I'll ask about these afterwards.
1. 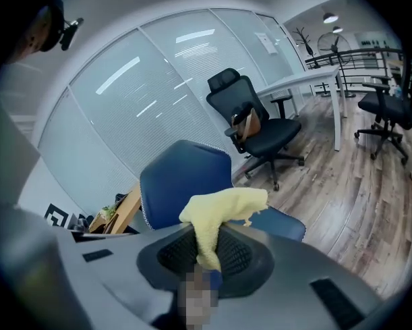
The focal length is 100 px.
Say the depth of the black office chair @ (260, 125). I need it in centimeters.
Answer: 90.1
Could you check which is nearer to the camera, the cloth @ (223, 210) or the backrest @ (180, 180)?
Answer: cloth
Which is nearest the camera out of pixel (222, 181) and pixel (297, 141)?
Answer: pixel (222, 181)
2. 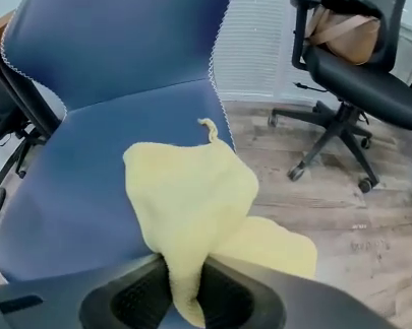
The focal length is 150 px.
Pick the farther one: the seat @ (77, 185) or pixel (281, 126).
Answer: pixel (281, 126)
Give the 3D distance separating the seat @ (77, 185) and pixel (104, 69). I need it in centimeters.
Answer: 23.7
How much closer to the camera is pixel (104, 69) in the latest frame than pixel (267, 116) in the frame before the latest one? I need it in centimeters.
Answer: 69.5
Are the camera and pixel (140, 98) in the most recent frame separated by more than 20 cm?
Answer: yep
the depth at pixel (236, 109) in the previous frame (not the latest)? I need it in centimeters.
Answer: 93.5
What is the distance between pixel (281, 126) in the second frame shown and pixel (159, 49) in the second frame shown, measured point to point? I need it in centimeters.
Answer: 79.8
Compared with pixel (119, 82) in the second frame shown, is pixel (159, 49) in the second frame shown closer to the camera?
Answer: yep
